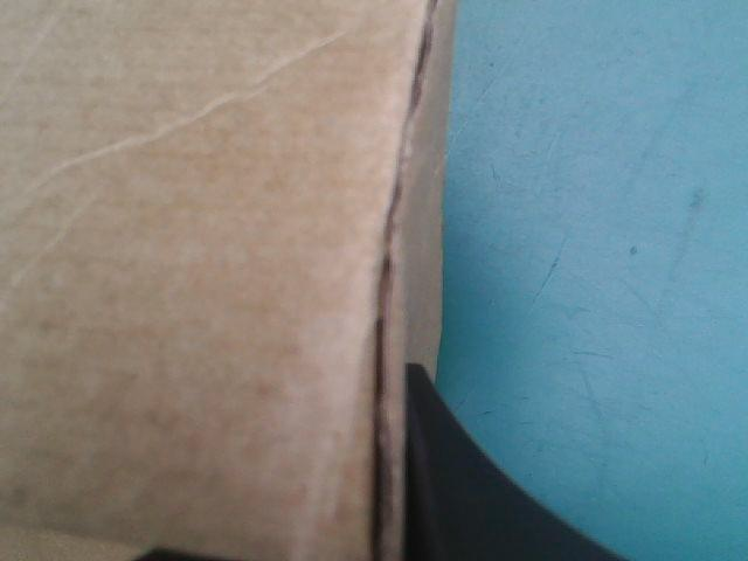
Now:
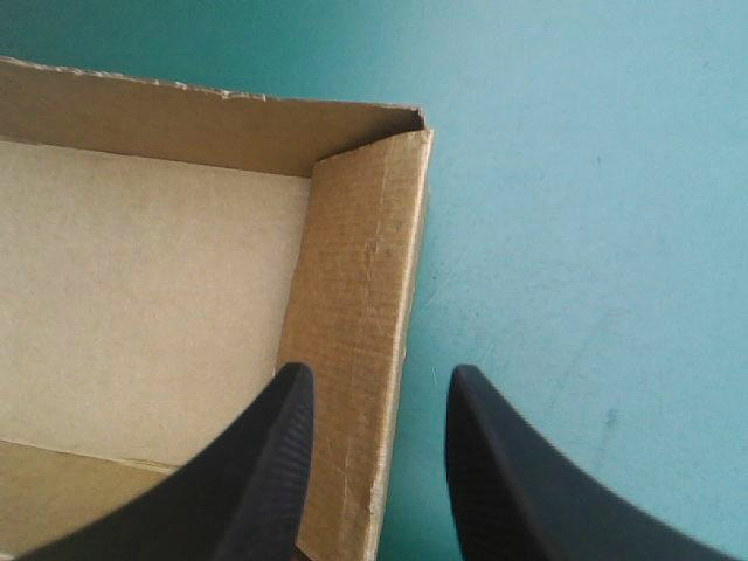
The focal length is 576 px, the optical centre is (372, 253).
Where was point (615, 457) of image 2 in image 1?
[700, 240]
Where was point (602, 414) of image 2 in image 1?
[686, 195]
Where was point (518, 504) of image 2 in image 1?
on the gripper
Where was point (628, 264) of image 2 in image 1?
[717, 25]
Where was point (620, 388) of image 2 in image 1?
[706, 166]
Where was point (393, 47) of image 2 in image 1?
out of view
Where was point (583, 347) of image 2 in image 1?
[665, 124]
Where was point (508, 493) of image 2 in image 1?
on the gripper
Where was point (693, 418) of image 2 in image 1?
out of view
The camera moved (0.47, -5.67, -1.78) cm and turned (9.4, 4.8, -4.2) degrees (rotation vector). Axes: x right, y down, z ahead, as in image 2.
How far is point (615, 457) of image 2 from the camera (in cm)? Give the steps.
In image 1: (700, 240)
Lens distortion: small
Corrected for the turn = (700, 240) rotated by (-9.4, -4.8, 4.2) degrees = (639, 355)
Parallax in y = 355 − 457 = -102 px
Pixels from centre = 355 − 253 = 102 px
Depth = (focal length × move down − pixels from centre × move ahead) ÷ parallax = (576 × (-5.67) − 102 × (-1.78)) ÷ (-102) = (-3265.92 − (-181.56)) ÷ (-102) = -3084.36 ÷ (-102) = 30.2 cm
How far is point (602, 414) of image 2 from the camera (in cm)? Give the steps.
In image 1: (686, 195)
Lens distortion: small
Corrected for the turn = (686, 195) rotated by (-9.4, -4.8, 4.2) degrees = (626, 311)
Parallax in y = 311 − 414 = -103 px
Pixels from centre = 311 − 253 = 58 px
Depth = (focal length × move down − pixels from centre × move ahead) ÷ parallax = (576 × (-5.67) − 58 × (-1.78)) ÷ (-103) = (-3265.92 − (-103.24)) ÷ (-103) = -3162.68 ÷ (-103) = 30.7 cm
